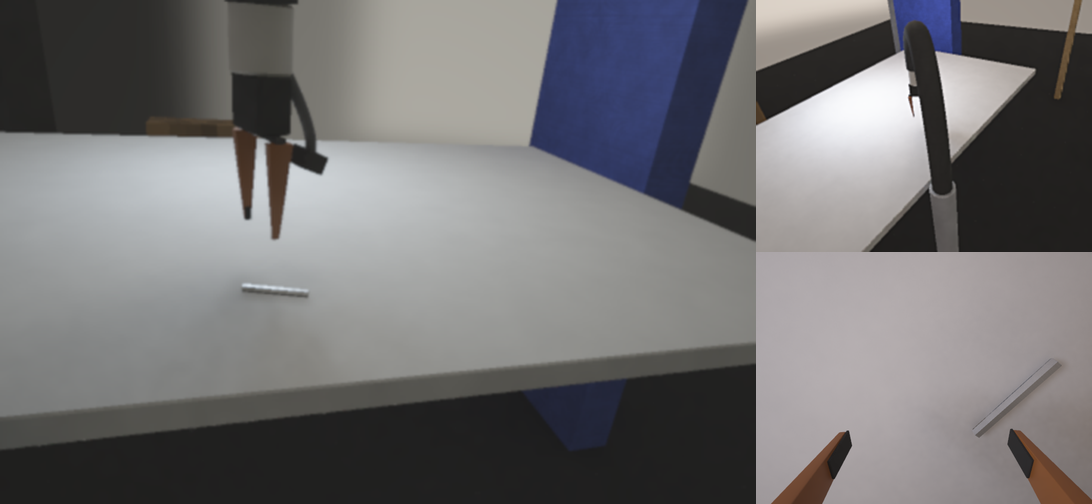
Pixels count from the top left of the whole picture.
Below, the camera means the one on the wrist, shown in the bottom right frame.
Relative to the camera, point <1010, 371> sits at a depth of 12.6 centimetres.
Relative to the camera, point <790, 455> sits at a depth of 15.7 centimetres.
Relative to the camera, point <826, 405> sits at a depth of 13.8 centimetres.
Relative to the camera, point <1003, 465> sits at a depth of 16.0 centimetres.
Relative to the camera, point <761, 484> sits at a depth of 17.1 centimetres.
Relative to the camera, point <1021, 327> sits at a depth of 11.5 centimetres.
